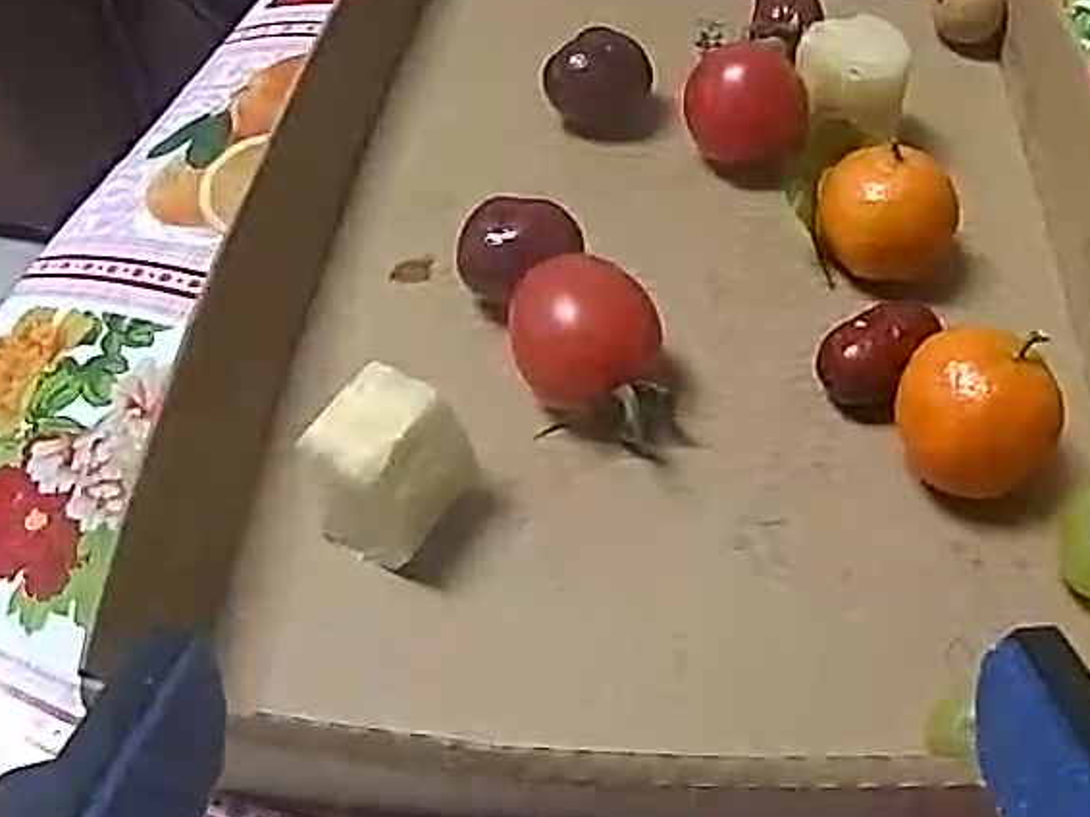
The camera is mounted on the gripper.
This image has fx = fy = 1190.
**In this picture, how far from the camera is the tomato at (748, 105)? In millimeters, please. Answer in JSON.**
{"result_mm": 300}

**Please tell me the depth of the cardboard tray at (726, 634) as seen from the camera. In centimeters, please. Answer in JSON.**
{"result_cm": 22.4}

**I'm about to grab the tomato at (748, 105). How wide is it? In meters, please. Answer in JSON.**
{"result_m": 0.033}

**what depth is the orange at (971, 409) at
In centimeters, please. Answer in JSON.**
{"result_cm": 22.7}

